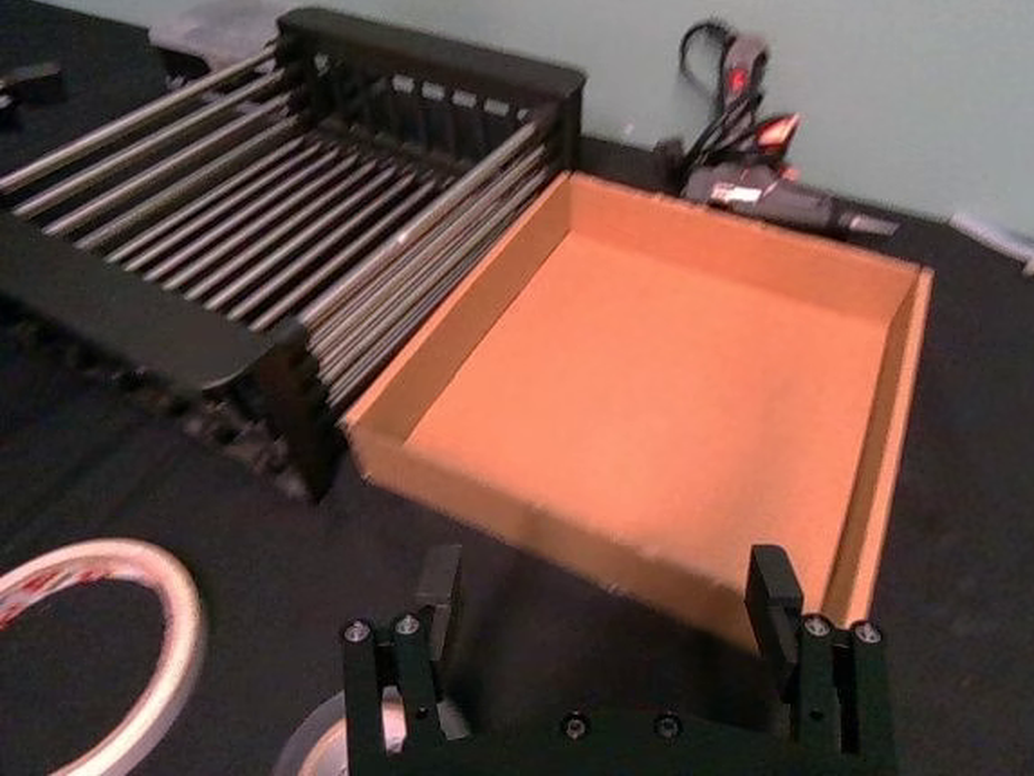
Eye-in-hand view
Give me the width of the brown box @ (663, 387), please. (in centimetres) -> 20.1 cm
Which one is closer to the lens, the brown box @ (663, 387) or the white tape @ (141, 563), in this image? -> the white tape
